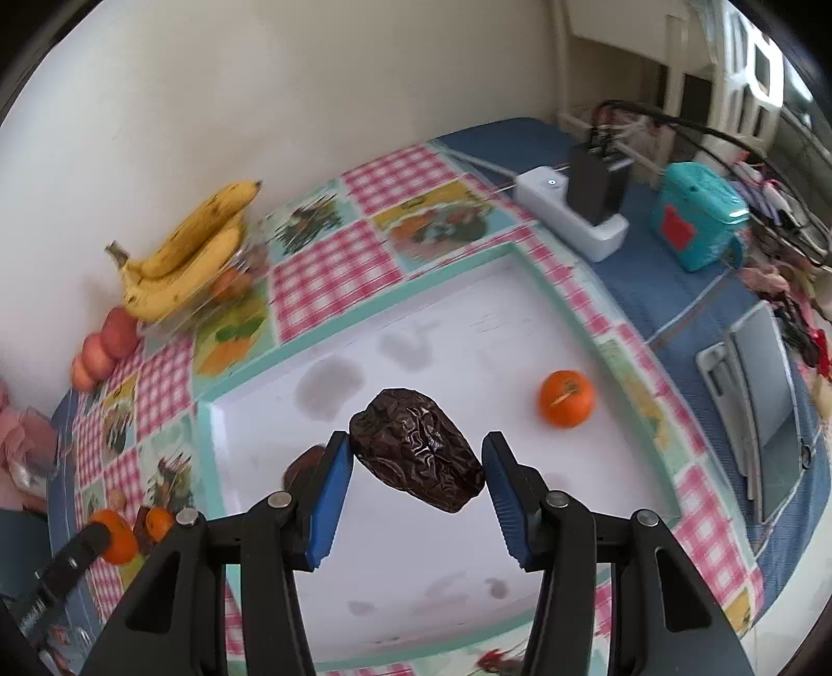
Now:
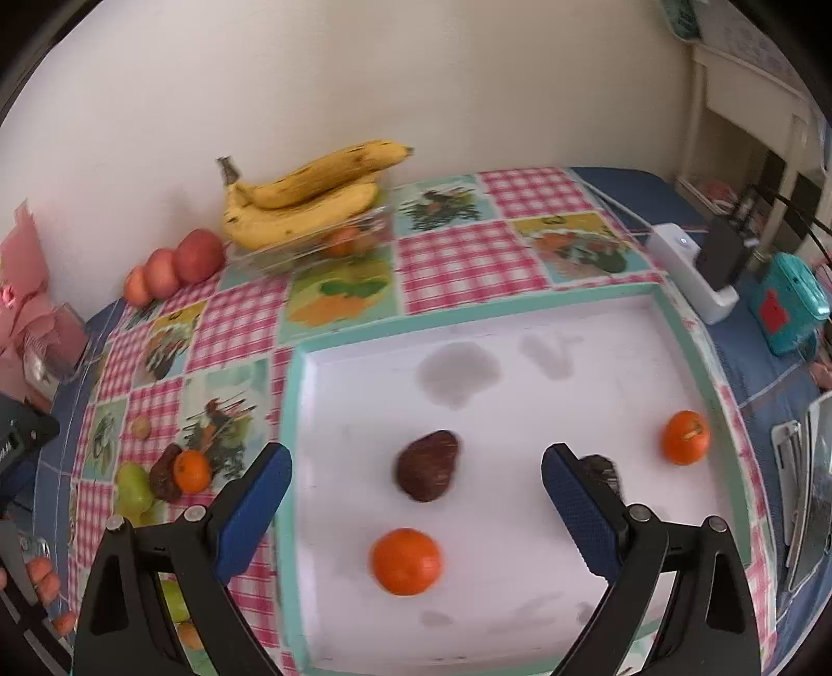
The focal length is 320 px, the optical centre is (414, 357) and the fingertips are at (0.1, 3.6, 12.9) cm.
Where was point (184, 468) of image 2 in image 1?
[153, 524]
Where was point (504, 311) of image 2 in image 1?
[359, 317]
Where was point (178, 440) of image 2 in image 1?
[146, 502]
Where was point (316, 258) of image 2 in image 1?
[210, 308]
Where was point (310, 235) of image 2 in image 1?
[195, 293]
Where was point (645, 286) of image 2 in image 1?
[499, 249]
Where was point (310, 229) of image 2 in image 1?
[191, 288]
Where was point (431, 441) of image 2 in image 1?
[306, 457]
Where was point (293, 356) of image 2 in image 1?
[199, 409]
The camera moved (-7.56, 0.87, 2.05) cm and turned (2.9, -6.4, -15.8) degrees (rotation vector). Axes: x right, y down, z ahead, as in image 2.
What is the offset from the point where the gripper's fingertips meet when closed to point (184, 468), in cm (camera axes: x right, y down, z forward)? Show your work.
Same point in image 1: (153, 524)
Lens distortion: too large to triangulate
Depth by eye ≈ 19.4 cm
Right of the camera ≈ -18.3 cm
Down from the camera ≈ 8.8 cm
From the fingertips = (right, down, depth) − fingertips = (-18.3, 8.8, 19.4) − (0.1, 3.6, 12.9) = (-18.4, 5.2, 6.5) cm
Between the fingers? no
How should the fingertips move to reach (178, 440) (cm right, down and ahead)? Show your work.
Same point in image 1: (146, 502)
Lens distortion: too large to triangulate
Depth by eye ≈ 24.1 cm
Right of the camera ≈ -22.9 cm
Down from the camera ≈ 8.1 cm
From the fingertips = (right, down, depth) − fingertips = (-22.9, 8.1, 24.1) − (0.1, 3.6, 12.9) = (-23.0, 4.5, 11.2) cm
Between the fingers? no
